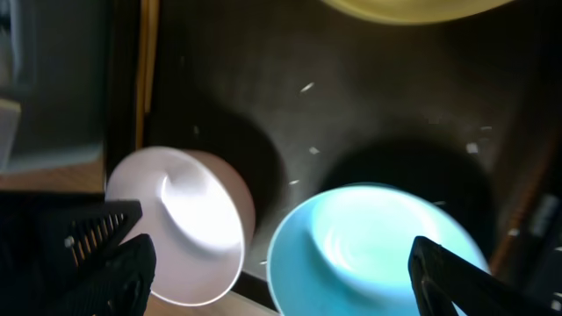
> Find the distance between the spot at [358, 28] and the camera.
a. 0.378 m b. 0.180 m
b. 0.180 m
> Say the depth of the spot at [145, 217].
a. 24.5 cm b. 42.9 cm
a. 24.5 cm
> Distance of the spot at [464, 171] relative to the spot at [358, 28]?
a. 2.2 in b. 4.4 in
b. 4.4 in
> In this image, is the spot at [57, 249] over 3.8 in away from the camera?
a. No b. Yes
b. Yes
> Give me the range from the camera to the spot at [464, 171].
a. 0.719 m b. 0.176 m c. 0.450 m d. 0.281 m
b. 0.176 m
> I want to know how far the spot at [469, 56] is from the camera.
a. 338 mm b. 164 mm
b. 164 mm
